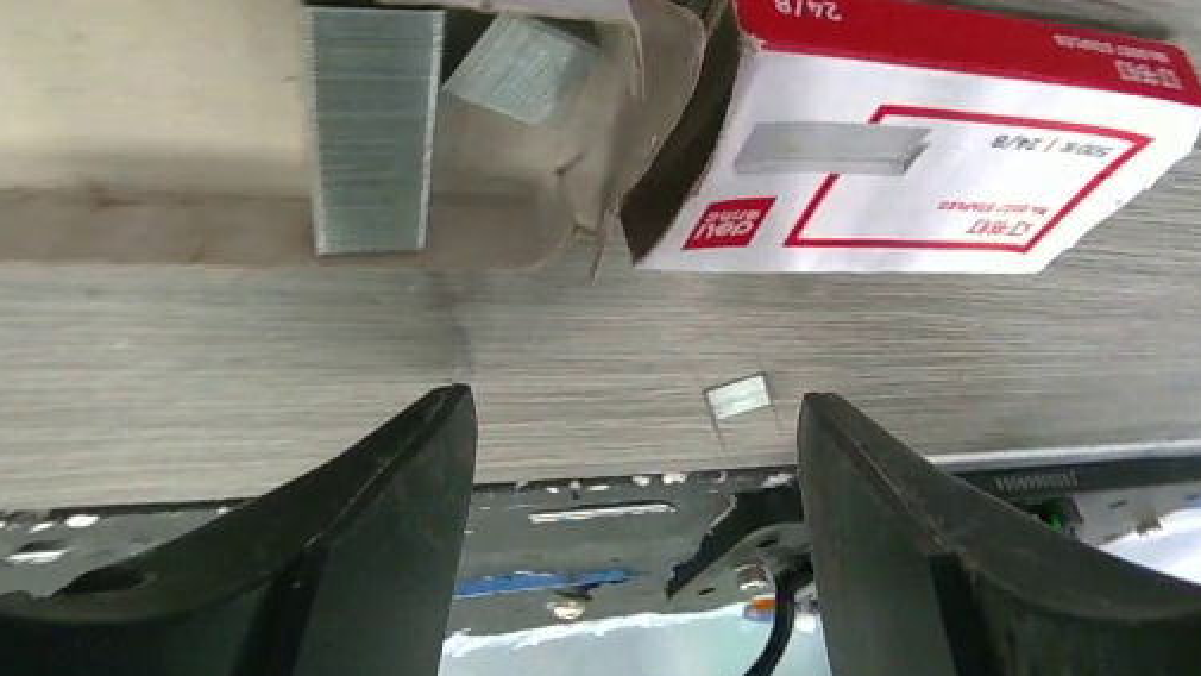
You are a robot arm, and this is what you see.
distance the small cardboard box located at (864, 132) to the short silvery-grey ridged staple strip located at (372, 58) (inches):
2.2
range to the small cardboard box located at (864, 132) (inches):
4.3
the short silvery-grey ridged staple strip located at (372, 58) z-depth (inches):
3.4
true width of the short silvery-grey ridged staple strip located at (372, 58) (inches):
0.5
